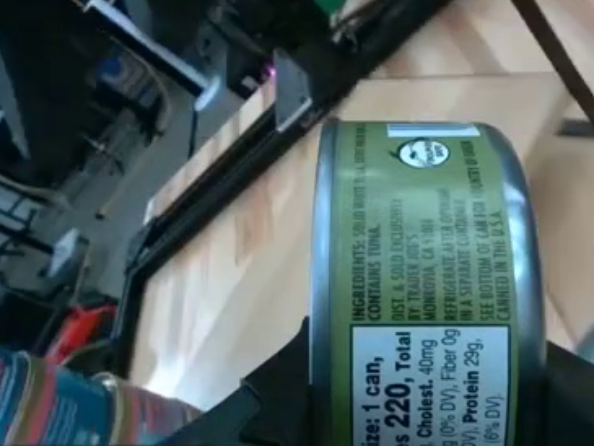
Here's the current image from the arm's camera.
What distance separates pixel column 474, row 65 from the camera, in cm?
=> approx. 40.3 cm
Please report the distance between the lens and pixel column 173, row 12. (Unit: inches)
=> approx. 5.3 in
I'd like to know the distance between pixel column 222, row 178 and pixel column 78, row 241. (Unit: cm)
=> approx. 385.7 cm
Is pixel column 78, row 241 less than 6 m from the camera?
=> yes
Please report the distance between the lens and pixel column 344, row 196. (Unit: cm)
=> approx. 8.6 cm
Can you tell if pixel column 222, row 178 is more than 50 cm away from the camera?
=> yes
